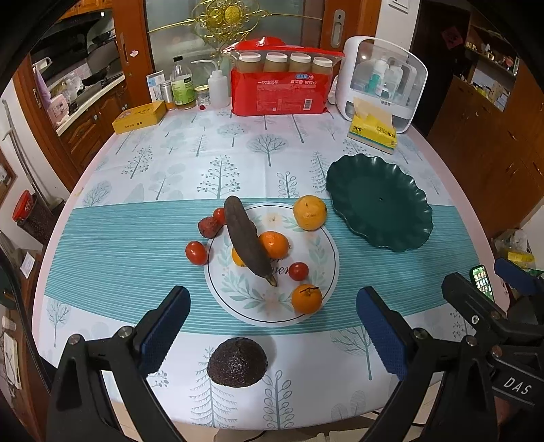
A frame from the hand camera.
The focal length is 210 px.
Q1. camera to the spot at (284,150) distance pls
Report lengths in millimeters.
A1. 446mm

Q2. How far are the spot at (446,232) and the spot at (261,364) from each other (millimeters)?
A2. 450mm

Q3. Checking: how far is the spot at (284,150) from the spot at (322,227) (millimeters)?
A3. 214mm

